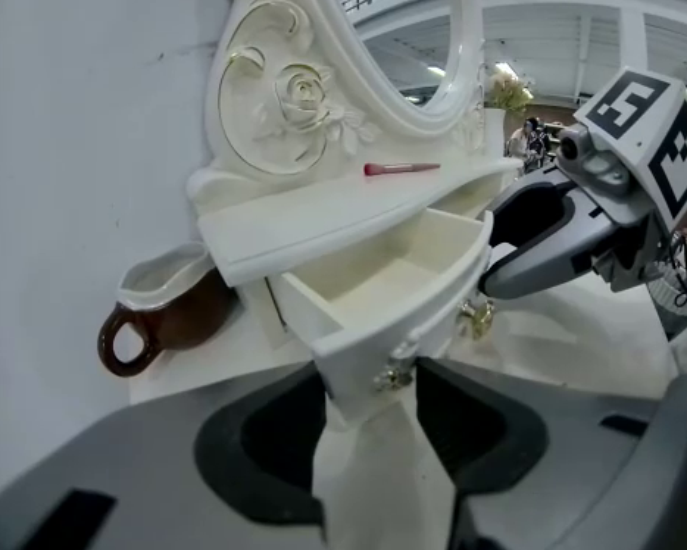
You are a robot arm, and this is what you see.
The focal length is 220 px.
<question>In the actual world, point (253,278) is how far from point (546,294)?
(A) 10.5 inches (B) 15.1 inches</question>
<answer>A</answer>
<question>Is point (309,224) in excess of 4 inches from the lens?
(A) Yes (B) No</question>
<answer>A</answer>
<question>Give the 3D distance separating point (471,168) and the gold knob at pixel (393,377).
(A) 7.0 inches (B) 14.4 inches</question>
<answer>B</answer>
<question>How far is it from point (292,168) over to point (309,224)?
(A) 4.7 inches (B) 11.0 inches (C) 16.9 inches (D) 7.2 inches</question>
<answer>A</answer>
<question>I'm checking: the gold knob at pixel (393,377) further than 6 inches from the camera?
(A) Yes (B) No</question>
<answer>B</answer>
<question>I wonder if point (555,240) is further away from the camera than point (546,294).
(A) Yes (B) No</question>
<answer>B</answer>
